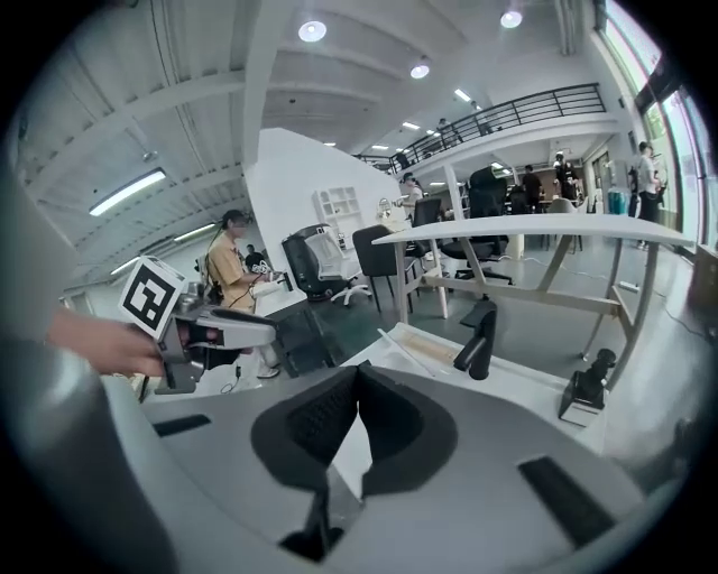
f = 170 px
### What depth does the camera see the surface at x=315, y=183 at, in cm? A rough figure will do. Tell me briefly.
The surface at x=315, y=183 appears at a camera distance of 318 centimetres.

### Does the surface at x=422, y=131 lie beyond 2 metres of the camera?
Yes

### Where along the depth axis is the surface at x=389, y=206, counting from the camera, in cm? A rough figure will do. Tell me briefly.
In camera coordinates, the surface at x=389, y=206 has a depth of 439 centimetres.

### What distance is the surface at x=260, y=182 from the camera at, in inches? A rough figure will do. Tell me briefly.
The surface at x=260, y=182 sits 88 inches from the camera.

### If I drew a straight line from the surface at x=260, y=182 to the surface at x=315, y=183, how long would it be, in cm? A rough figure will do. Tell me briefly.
Taking depth into account, the surface at x=260, y=182 and the surface at x=315, y=183 are 125 centimetres apart.

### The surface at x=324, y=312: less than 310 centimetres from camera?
Yes

